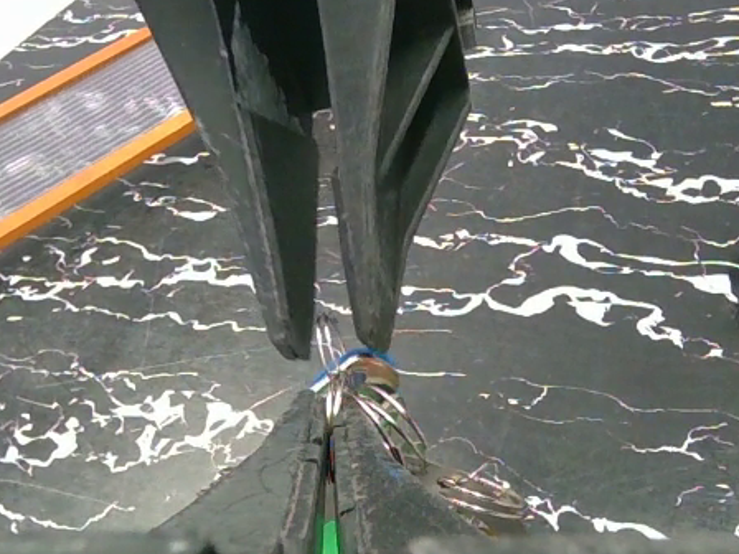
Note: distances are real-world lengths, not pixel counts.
**Question:** Find the distance between the spot at (155, 68) and the spot at (729, 162).
**Answer:** 468 millimeters

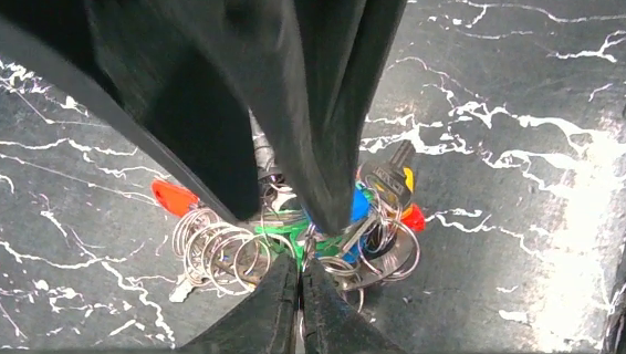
**Question:** Find the distance between the spot at (588, 311) and the spot at (614, 263).
**Answer:** 25 millimeters

